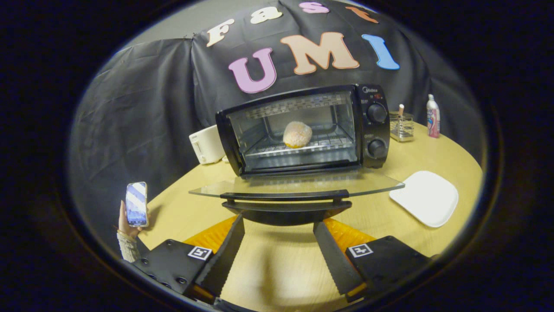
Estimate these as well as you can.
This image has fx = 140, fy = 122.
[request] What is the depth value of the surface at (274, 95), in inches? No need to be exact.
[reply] Estimated at 9 inches.
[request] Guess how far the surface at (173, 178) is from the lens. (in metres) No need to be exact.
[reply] Depth: 0.68 metres.
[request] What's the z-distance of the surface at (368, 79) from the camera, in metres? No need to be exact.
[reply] Depth: 0.51 metres.
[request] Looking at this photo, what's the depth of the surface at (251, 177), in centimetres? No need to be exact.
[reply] Roughly 33 centimetres.
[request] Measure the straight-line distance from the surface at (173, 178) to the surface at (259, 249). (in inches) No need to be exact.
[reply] It comes to 32 inches.
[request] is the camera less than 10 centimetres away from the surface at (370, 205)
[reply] no
